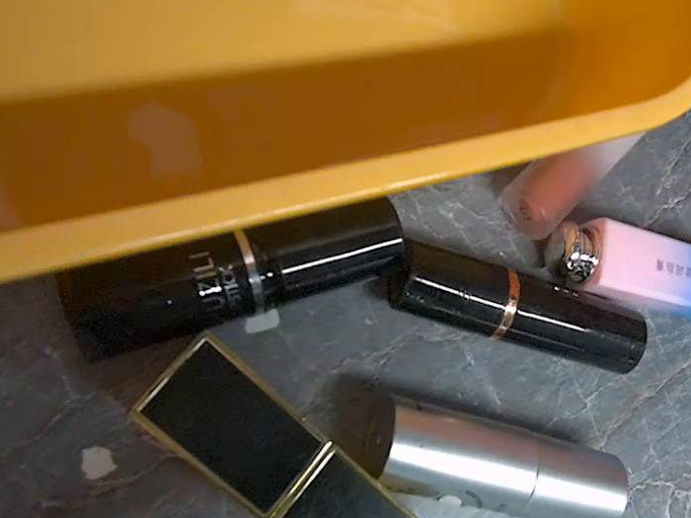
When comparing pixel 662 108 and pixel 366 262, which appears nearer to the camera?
pixel 662 108

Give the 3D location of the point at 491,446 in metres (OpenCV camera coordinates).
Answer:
(0.038, 0.046, 0.169)

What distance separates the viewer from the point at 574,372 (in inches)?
7.94

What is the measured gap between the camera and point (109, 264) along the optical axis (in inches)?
6.19

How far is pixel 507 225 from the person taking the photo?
20.3cm

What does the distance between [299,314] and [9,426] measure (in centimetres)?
6.7

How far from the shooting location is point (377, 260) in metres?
0.17

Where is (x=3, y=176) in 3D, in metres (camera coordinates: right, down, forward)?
(-0.071, -0.015, 0.168)

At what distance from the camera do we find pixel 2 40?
0.17 meters

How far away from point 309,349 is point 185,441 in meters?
0.04

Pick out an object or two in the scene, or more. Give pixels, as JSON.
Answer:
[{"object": "glossy orange-yellow storage box", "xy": [277, 170]}]

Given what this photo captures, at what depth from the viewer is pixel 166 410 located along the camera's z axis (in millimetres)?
151

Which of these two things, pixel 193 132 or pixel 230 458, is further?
pixel 193 132

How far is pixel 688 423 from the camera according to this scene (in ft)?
0.69

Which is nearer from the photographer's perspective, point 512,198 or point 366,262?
point 366,262

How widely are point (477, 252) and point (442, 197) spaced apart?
0.02 meters

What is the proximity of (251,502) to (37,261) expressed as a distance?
0.228 feet

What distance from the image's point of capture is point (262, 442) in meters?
0.15
